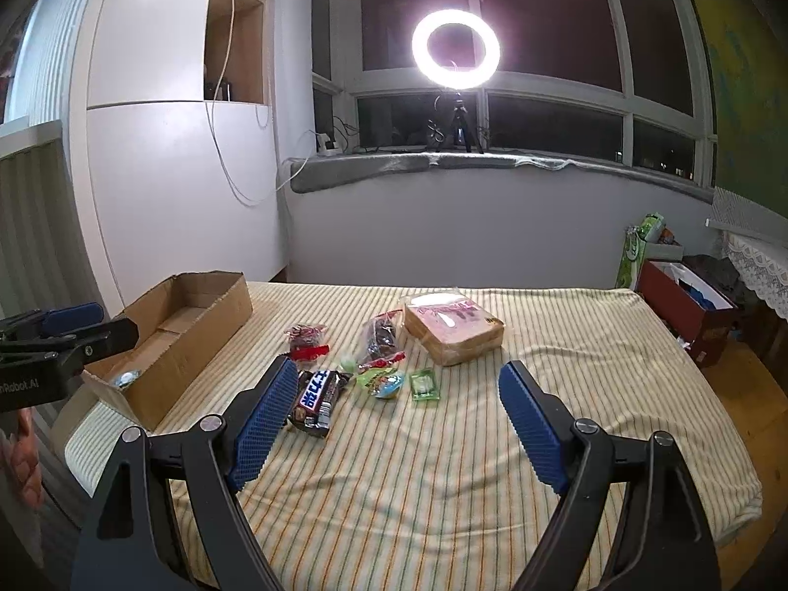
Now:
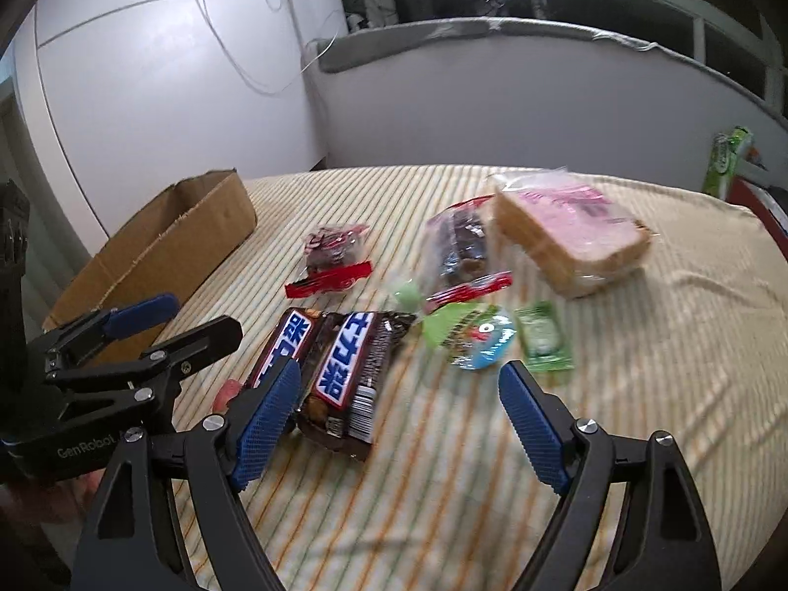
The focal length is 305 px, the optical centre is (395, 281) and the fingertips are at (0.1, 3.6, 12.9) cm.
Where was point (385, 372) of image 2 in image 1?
[336, 399]
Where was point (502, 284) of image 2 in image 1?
[400, 357]
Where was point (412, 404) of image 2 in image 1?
[349, 415]
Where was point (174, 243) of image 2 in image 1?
[207, 321]
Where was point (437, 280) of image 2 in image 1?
[365, 357]
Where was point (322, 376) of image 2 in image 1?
[302, 398]
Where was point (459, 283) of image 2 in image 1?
[377, 358]
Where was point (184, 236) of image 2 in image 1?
[214, 316]
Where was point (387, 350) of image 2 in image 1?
[336, 390]
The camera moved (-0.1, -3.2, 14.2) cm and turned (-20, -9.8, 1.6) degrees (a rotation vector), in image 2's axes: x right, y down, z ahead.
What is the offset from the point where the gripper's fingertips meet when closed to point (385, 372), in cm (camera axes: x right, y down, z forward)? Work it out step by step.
In image 1: (336, 399)
Lens distortion: too large to triangulate
Estimated depth ~ 14.2 cm
Right of the camera ~ -0.5 cm
Down from the camera ~ 4.4 cm
Offset = (right, down, depth) - fingertips = (-0.5, 4.4, 14.2) - (0.1, 3.6, 12.9) = (-0.6, 0.8, 1.3) cm
Between the fingers? maybe
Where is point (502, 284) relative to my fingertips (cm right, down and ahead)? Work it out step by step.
In image 1: (400, 357)
Lens distortion: too large to triangulate
Estimated depth ~ 15.6 cm
Right of the camera ~ 5.7 cm
Down from the camera ~ 0.1 cm
Offset = (right, down, depth) - fingertips = (5.7, 0.1, 15.6) - (0.1, 3.6, 12.9) = (5.6, -3.5, 2.7) cm
Between the fingers? no
